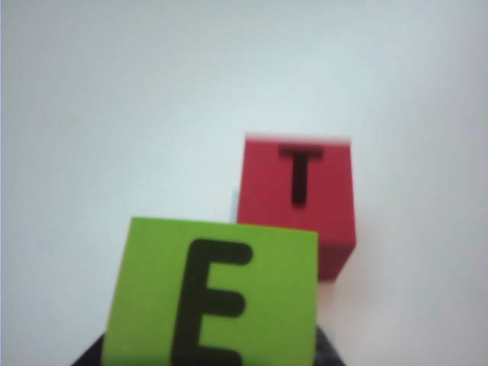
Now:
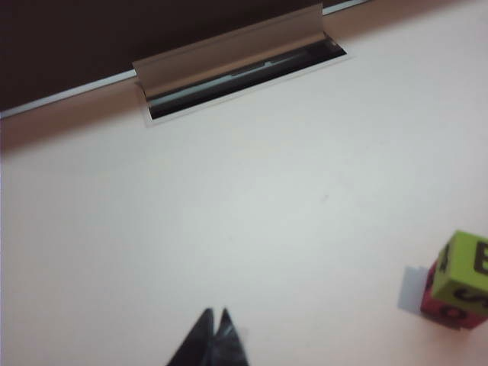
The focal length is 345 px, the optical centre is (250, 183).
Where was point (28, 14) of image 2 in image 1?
out of view
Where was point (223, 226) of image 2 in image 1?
out of view
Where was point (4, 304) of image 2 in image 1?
out of view
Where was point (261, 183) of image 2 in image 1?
out of view
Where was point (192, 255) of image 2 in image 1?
out of view
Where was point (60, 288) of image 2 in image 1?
out of view
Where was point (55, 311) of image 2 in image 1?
out of view
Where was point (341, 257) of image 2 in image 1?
[107, 219]
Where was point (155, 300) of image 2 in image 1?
out of view
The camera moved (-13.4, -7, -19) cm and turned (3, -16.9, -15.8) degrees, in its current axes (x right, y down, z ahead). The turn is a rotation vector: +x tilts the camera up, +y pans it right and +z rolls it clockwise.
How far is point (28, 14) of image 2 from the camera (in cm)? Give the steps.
Same point in image 1: out of view, so can't triangulate
Estimated depth ≈ 53.2 cm
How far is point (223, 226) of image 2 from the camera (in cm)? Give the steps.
Same point in image 1: out of view, so can't triangulate
Estimated depth ≈ 45.7 cm
